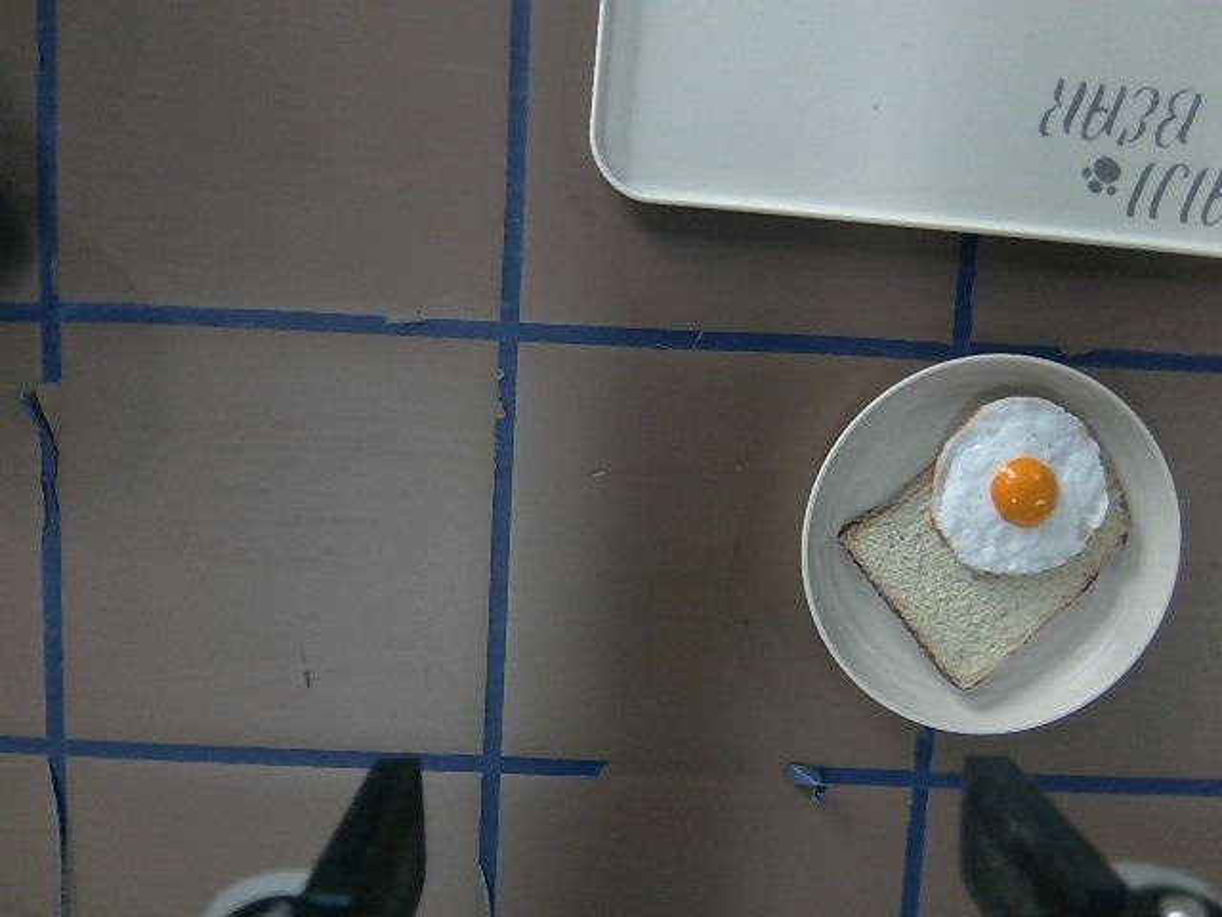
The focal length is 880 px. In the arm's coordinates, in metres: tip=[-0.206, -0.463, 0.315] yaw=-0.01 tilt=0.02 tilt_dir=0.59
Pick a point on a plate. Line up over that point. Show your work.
Plate: at (1079, 654)
Going straight down, the gripper lands at: (630, 510)
Offset right in the image: about 0.243 m
Offset up in the image: about -0.080 m
Image right, in the arm's axes = (cos(yaw), sin(yaw)) = (cos(-0.01), sin(-0.01)) = (1.000, -0.010)
Image up, in the arm's axes = (-sin(yaw), cos(yaw)) = (0.010, 1.000)
Move = offset right * image right + offset up * image up = 0.243 * (1.000, -0.010) + (-0.080) * (0.010, 1.000) = (0.242, -0.082) m
Target = tip + move = (-0.206, -0.463) + (0.242, -0.082) = (0.036, -0.545) m
Distance to move = sqrt(0.242^2 + (-0.082)^2) = 0.256 m
Lined up before moving (within 0.02 m)? 0.256 >= 0.02, so no
